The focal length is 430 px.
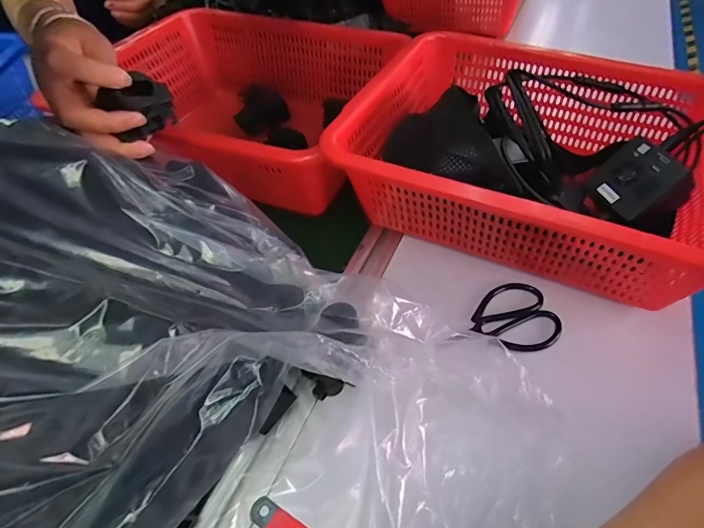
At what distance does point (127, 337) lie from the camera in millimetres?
304

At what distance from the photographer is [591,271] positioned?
378 mm

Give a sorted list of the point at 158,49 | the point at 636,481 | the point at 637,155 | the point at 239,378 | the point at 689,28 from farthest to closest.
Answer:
the point at 689,28, the point at 158,49, the point at 637,155, the point at 636,481, the point at 239,378

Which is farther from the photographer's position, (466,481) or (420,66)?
(420,66)

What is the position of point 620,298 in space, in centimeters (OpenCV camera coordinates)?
(25.8, 3.3, 38.6)

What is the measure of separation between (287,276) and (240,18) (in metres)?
0.497

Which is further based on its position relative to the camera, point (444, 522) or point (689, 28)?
point (689, 28)

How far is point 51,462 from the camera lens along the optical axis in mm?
270

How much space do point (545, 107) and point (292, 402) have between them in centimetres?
46.5

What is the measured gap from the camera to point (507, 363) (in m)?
0.343

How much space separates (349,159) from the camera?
1.258 ft

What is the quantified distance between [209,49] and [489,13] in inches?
18.87

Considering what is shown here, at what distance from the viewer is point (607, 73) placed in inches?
18.43

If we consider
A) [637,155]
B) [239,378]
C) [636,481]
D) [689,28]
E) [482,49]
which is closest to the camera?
[239,378]

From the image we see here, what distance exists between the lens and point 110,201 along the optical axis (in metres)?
0.310

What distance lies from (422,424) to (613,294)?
0.224 meters

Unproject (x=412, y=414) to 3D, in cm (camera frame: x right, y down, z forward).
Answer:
(4.9, 12.0, 33.6)

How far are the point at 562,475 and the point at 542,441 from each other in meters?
0.026

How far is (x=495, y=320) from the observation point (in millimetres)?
400

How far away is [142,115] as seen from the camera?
378 mm

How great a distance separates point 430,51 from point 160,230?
0.411 m

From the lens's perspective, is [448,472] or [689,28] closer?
[448,472]

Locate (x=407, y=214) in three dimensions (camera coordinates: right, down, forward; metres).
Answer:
(0.059, -0.051, 0.440)
